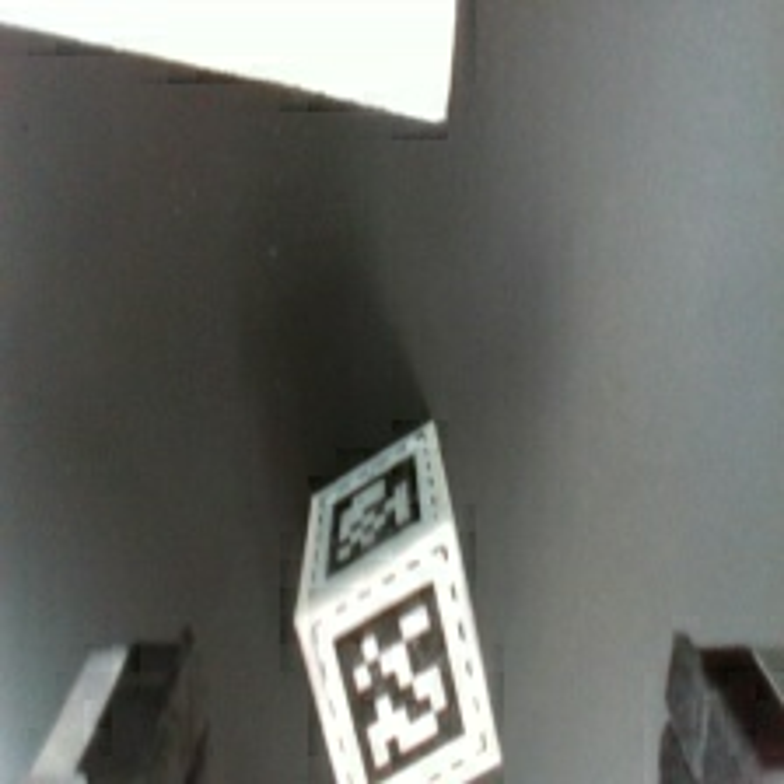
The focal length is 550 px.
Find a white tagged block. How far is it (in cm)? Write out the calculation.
Location: (386, 617)
Edge pixels: (298, 633), (466, 599)
Span in the image = √((466 − 298)² + (633 − 599)²) = 171 px
Actual span ≈ 3.1 cm
Distance from the camera = focal length × actual span ÷ span in the image = 550 × 3.1 ÷ 171 = 10.0 cm
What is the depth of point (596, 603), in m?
0.136
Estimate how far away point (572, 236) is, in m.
0.122
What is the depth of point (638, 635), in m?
0.138
